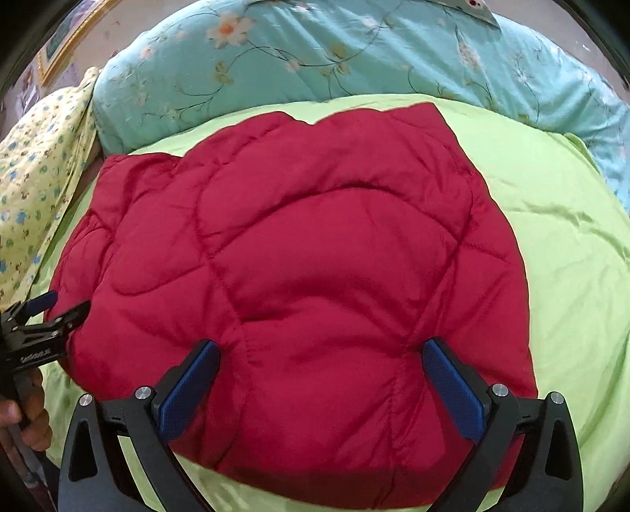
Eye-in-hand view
In this photo, of point (x=484, y=134) and point (x=423, y=374), the more distant one is point (x=484, y=134).
Seen from the camera, point (x=521, y=252) lies at a depth of 182 millimetres.
Comparing point (x=128, y=332) and point (x=252, y=155), the more distant object is point (x=252, y=155).
The camera sees point (x=380, y=339) at a depth of 101 millimetres.
Point (x=484, y=134) and point (x=360, y=470) sit about 503 millimetres from each other.
The actual distance between point (x=423, y=374) and point (x=380, y=339) is close to 28 millimetres.
The image puts point (x=360, y=470) at a depth of 79 millimetres.
